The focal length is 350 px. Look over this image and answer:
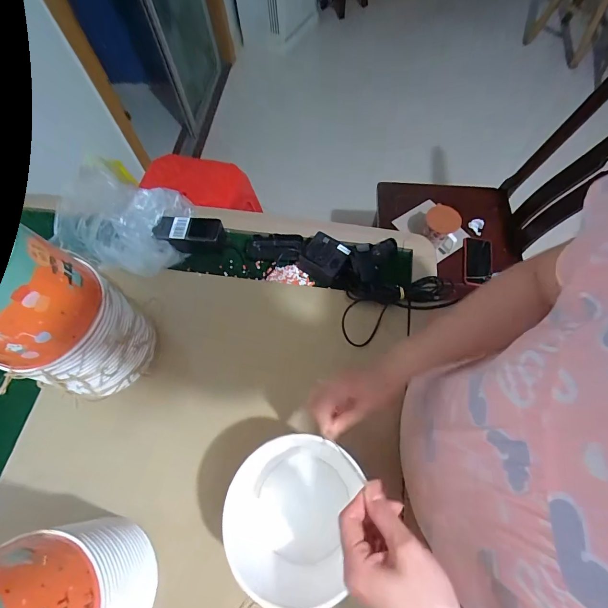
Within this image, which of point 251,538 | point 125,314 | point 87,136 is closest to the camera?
point 251,538

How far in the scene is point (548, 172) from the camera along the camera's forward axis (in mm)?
1073

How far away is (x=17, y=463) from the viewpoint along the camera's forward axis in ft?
1.691

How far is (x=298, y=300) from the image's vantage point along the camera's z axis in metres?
0.630

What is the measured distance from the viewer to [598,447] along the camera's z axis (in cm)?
20.9

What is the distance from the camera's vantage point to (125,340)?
0.515 m

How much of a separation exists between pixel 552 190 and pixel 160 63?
76.69 inches

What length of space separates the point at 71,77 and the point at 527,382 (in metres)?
1.523

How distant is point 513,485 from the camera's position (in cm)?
26.6

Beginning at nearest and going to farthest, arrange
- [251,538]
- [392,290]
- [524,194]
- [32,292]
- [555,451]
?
[555,451], [32,292], [251,538], [392,290], [524,194]

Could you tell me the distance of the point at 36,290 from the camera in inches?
14.55

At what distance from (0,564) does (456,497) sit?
41.6cm

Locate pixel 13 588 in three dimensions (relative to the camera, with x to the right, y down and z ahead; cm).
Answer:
(-24.1, 23.6, 28.9)

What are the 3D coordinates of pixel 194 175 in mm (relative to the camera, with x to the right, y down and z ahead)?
(-334, -390, 1059)

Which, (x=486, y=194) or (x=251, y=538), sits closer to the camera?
(x=251, y=538)

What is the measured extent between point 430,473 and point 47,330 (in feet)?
1.528

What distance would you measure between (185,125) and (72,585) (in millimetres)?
2368

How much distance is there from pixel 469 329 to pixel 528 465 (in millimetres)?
185

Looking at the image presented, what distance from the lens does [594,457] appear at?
0.211m

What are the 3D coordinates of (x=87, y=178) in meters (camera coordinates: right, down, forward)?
(-0.465, -0.270, 0.749)

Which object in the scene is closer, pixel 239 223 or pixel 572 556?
pixel 572 556

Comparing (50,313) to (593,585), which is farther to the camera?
(50,313)

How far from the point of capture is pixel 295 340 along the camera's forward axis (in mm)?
600
